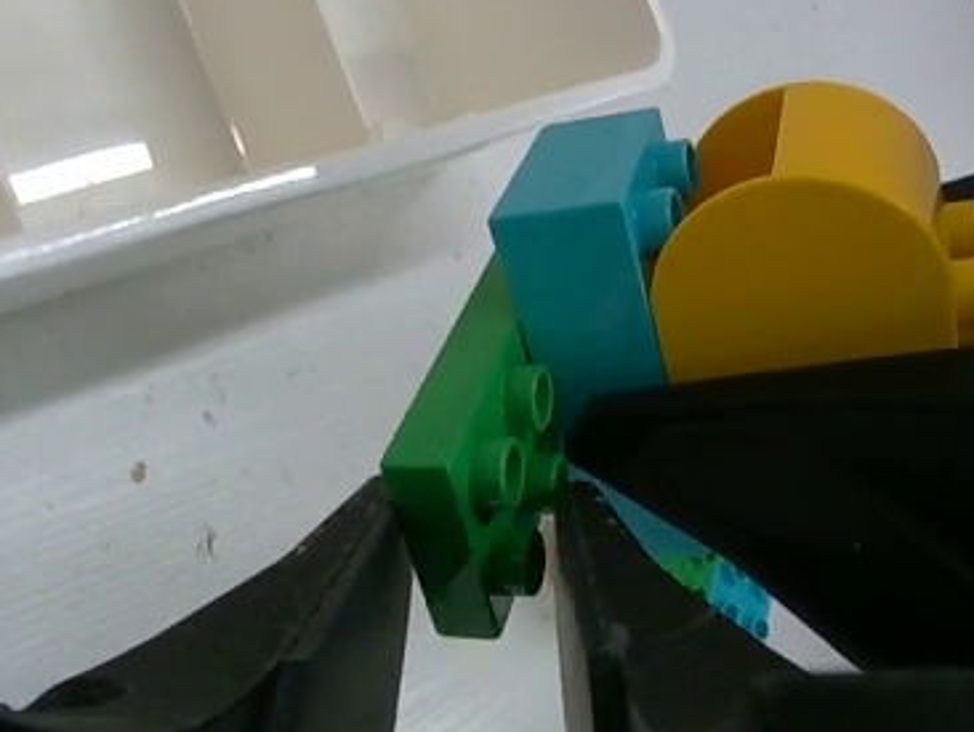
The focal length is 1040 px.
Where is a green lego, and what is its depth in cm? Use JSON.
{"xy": [475, 464], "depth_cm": 13.3}
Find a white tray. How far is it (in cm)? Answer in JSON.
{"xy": [43, 1], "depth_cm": 27.5}
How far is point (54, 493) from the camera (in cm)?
26.2
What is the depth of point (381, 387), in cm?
32.6
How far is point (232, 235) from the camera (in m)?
0.29
